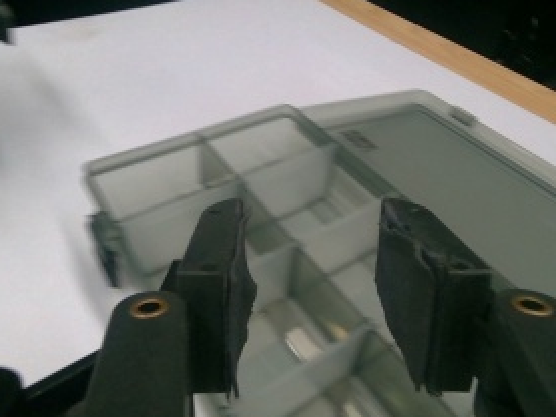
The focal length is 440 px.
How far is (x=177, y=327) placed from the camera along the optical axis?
62mm

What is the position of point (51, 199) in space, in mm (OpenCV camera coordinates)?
(-137, -5, 262)

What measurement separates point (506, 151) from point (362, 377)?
0.220 meters

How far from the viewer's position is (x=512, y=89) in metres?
0.436

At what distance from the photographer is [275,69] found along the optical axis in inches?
15.52

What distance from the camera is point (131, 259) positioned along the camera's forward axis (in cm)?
18.1

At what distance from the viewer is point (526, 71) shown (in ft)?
5.569

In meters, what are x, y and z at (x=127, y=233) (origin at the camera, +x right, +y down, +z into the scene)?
(-0.068, 0.011, 0.197)

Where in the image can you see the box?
[179,183]

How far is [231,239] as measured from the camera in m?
0.081

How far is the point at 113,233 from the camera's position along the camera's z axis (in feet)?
0.632

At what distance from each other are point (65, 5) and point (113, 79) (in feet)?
0.737

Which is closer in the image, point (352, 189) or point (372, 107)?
point (352, 189)

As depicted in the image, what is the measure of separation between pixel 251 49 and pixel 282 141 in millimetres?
179

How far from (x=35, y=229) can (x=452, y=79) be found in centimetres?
36.1

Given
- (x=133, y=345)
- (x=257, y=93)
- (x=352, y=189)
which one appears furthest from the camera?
(x=257, y=93)

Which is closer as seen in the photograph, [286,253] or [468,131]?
[286,253]

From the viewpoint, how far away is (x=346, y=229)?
21.2cm
